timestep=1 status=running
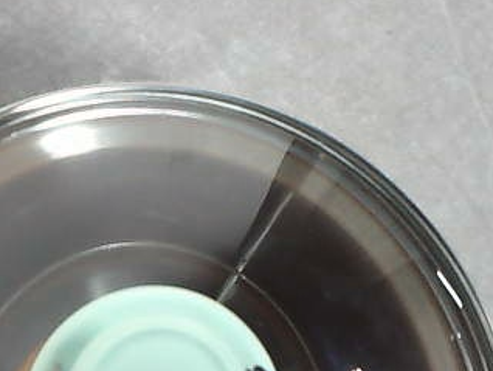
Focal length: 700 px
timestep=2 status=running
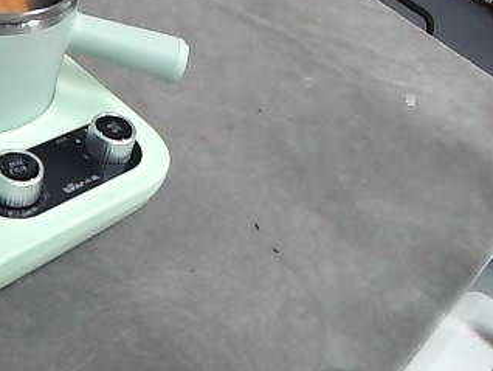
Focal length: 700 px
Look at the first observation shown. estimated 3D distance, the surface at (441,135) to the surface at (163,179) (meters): 0.207
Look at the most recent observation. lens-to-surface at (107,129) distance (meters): 0.479
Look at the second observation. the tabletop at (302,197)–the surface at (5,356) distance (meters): 0.310
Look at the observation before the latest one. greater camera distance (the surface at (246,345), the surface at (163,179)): surface at (163,179)
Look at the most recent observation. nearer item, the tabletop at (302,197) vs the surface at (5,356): surface at (5,356)
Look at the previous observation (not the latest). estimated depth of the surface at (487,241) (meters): 0.335
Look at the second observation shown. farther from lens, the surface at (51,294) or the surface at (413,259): surface at (413,259)
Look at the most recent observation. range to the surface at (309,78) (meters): 0.785
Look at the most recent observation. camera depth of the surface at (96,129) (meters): 0.468
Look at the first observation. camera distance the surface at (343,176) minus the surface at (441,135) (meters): -0.174
